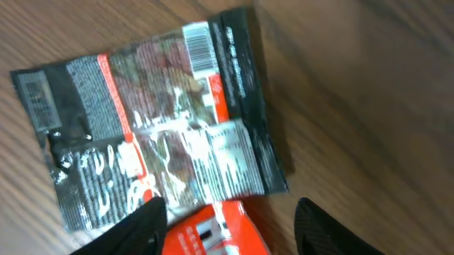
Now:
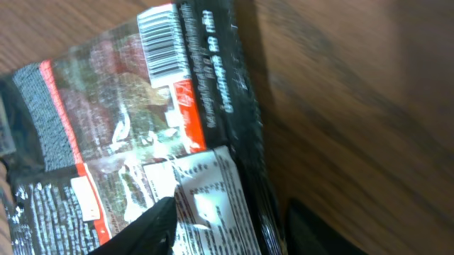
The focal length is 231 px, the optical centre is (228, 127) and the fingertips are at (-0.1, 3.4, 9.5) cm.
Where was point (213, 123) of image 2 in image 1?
[234, 103]
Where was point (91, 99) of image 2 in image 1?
[143, 85]
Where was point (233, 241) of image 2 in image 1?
[245, 180]
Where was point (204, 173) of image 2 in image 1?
[227, 136]
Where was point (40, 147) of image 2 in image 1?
[87, 122]
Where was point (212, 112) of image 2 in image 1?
[233, 95]
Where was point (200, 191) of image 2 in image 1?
[225, 148]
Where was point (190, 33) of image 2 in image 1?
[219, 43]
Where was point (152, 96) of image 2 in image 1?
[193, 85]
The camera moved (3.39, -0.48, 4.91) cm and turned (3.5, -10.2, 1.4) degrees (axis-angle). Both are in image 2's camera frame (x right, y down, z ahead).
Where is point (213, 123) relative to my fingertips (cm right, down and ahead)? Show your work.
Match in image 1: (234, 103)
Lens distortion: small
With the camera's turn undone = (234, 103) rotated by (-3.5, 10.2, -1.4) degrees = (275, 116)
Shift in x = 275 − 213 = 62 px
Pixels from centre = 275 − 228 = 47 px
Depth = (focal length × move right − pixels from centre × move ahead) / shift = (231 × 3.39 − 47 × 4.91) / 62 = (783.09 − 230.77) / 62 = 552.32 / 62 = 8.9 cm
Right of the camera = (x − centre x) × depth / focal length = (213 − 228) × 8.9 / 231 = -0.6 cm
Down from the camera = (y − centre y) × depth / focal length = (123 − 127) × 8.9 / 231 = -0.2 cm
From the fingertips = (right, down, depth) − fingertips = (-0.6, -0.2, 8.9) − (-0.1, 3.4, 9.5) = (-0.5, -3.6, -0.6) cm
Would the fingertips close on that exact spot? no
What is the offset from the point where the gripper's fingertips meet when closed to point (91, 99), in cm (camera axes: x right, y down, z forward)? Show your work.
Match in image 1: (143, 85)
Lens distortion: small
With the camera's turn undone = (143, 85) rotated by (-3.5, 10.2, -1.4) degrees = (187, 103)
Shift in x = 187 − 91 = 96 px
Pixels from centre = 187 − 228 = -41 px
Depth = (focal length × move right − pixels from centre × move ahead) / shift = (231 × 3.39 − (-41) × 4.91) / 96 = (783.09 − (-201.31)) / 96 = 984.4 / 96 = 10.3 cm
Right of the camera = (x − centre x) × depth / focal length = (91 − 228) × 10.3 / 231 = -6.1 cm
Down from the camera = (y − centre y) × depth / focal length = (99 − 127) × 10.3 / 231 = -1.2 cm
From the fingertips = (right, down, depth) − fingertips = (-6.1, -1.2, 10.3) − (-0.1, 3.4, 9.5) = (-6.0, -4.6, 0.8) cm
Would the fingertips close on that exact spot? no
